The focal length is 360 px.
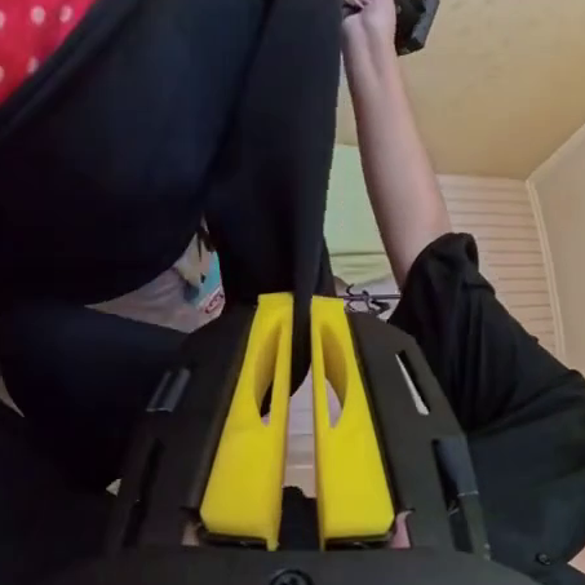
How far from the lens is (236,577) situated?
0.046 meters

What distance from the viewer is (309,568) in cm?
4.8

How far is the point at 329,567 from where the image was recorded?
48 millimetres

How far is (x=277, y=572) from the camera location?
4.7cm
